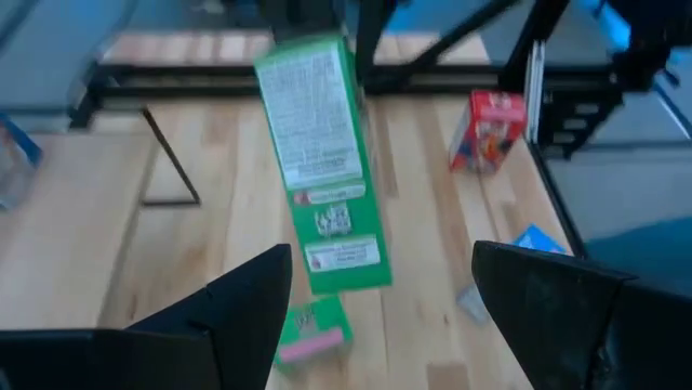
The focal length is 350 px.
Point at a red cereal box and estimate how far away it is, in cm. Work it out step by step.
Pixel: (493, 118)
Edges: (474, 169), (505, 93)
Apparent span = sqrt((505 - 474)^2 + (169 - 93)^2) = 82 px
Physical span: about 11.8 cm
Depth = focal length * physical span / apparent span = 350 * 11.8 / 82 = 50.4 cm
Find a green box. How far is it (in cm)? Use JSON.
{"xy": [304, 70], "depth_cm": 15.2}
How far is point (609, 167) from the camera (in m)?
1.666
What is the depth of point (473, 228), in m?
0.505
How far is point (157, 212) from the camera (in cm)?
49.0
